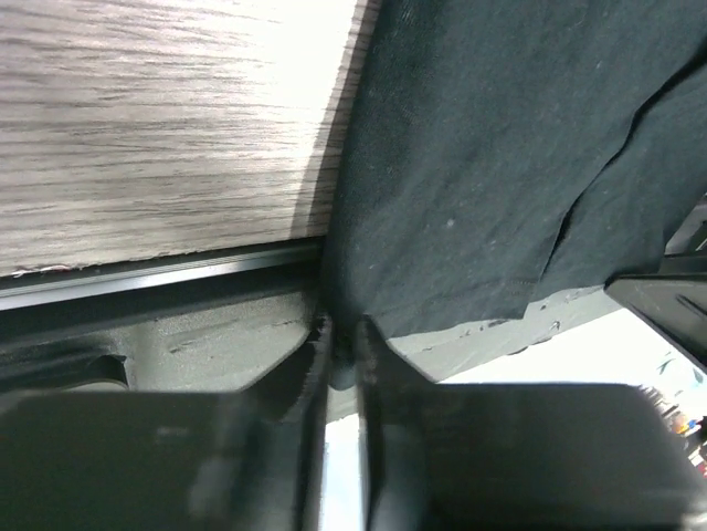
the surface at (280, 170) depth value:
0.11 m
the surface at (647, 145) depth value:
0.19 m
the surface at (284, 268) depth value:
0.14 m
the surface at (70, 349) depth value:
0.11 m
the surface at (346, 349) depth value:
0.16 m
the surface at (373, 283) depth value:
0.15 m
